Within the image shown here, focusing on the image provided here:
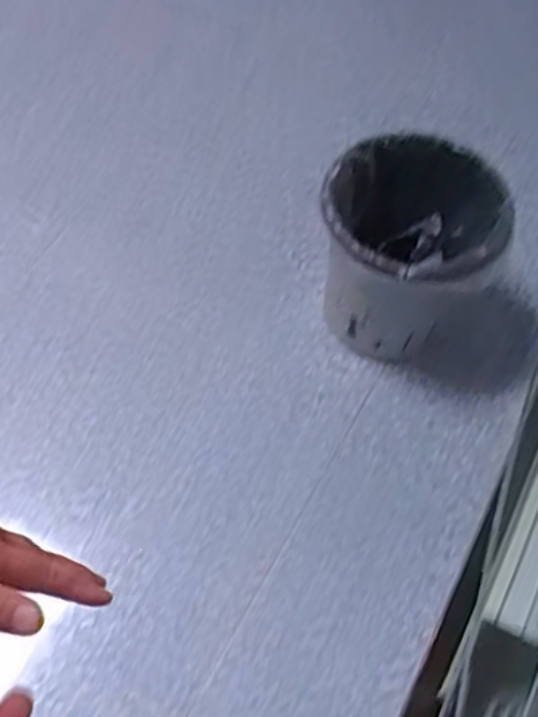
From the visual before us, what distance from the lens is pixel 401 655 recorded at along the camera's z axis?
105.0 cm

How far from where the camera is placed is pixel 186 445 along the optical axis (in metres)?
1.200

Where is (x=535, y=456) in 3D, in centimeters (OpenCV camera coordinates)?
(36.9, 13.7, 114.5)

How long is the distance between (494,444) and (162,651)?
1.824 ft

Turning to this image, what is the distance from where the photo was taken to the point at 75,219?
1.475 metres

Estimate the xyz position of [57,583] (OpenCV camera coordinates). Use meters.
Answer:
(-0.117, 0.124, 0.438)

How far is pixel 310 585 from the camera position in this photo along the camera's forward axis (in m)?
1.112

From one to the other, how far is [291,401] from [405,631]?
37.4 centimetres

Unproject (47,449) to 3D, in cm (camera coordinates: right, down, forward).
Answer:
(-33.1, 13.6, 120.0)

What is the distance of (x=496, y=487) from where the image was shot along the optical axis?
1160mm

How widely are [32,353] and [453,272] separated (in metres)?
0.647

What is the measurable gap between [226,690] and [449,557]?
0.353 meters

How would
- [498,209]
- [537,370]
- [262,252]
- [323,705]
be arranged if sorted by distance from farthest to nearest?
[262,252], [537,370], [498,209], [323,705]

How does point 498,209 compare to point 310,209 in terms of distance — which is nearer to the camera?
point 498,209

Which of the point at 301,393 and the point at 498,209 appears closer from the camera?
the point at 498,209

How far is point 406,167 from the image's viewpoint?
1154 millimetres

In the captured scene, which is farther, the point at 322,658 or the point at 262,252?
the point at 262,252

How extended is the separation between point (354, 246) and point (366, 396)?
0.848 feet

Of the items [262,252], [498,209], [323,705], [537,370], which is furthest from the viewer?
[262,252]

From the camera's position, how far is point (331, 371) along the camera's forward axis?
126.9 centimetres

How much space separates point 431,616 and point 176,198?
822mm

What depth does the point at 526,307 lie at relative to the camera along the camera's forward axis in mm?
1330

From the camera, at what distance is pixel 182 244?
55.73 inches
